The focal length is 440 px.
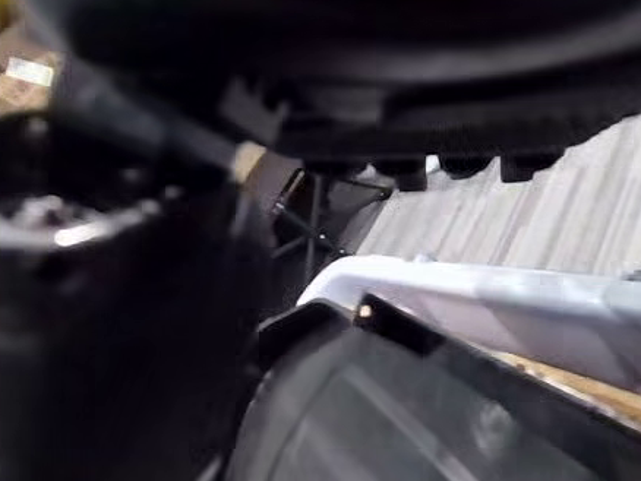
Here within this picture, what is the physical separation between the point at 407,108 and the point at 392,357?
17.8cm

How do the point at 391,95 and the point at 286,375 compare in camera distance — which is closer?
the point at 391,95

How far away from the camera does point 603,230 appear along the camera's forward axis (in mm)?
817

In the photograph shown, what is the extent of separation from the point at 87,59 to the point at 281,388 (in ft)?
0.73

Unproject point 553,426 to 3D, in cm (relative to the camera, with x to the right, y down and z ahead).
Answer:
(8.3, 6.7, 14.6)

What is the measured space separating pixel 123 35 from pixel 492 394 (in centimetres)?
17.3

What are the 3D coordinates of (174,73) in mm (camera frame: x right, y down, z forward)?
(-17, -20, 55)

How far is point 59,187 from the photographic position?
5.7 centimetres

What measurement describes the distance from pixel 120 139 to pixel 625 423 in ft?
0.53

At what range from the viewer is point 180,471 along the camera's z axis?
0.07 meters

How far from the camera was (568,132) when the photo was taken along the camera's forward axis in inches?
2.51

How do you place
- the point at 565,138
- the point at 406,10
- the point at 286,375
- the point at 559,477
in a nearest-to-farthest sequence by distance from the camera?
the point at 406,10 < the point at 565,138 < the point at 559,477 < the point at 286,375

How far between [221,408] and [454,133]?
56 mm

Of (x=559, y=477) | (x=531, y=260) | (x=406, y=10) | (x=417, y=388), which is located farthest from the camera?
(x=531, y=260)

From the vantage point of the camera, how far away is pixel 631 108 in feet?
0.18

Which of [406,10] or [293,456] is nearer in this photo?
[406,10]

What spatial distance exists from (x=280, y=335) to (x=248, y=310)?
0.21 meters

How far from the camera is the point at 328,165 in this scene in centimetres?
9.5

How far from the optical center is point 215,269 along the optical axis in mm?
65

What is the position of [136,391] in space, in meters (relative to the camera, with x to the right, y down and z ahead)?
(-0.024, 0.020, 0.062)

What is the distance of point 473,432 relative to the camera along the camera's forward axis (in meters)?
0.17

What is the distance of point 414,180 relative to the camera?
0.11 metres

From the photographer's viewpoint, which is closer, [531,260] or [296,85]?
[296,85]
